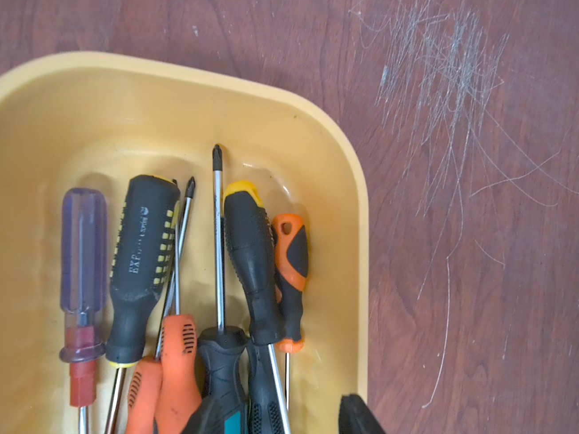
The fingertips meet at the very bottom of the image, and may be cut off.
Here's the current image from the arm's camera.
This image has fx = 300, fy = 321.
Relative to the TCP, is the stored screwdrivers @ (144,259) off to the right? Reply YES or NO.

NO

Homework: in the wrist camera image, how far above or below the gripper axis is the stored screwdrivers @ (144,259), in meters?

Up 0.016 m

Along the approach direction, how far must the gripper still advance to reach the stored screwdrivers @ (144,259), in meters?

Approx. 0.066 m

